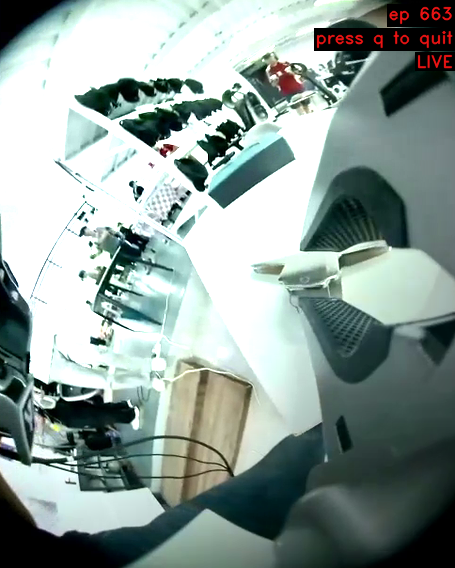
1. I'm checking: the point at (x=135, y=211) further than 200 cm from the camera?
no
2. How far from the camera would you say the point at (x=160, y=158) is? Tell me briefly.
About 59.6 cm from the camera.
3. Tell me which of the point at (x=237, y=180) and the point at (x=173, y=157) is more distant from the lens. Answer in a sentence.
I think the point at (x=173, y=157).
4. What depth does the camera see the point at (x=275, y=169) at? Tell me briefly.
Roughly 28.7 cm from the viewpoint.
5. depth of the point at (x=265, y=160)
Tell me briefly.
About 26.7 cm from the camera.
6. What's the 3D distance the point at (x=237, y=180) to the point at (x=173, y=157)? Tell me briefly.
Just about 70.1 cm.
